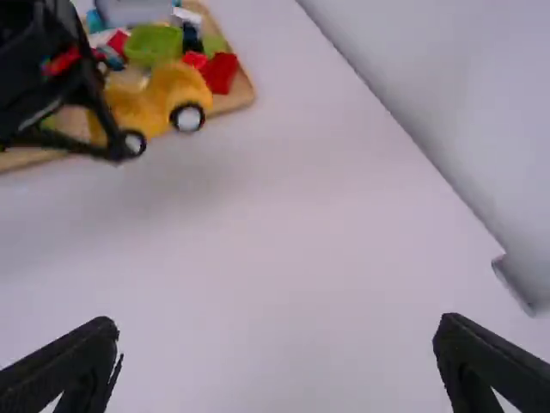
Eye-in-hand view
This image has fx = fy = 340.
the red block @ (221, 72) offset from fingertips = Left: 0.078m, then up: 0.041m, then forward: 0.430m
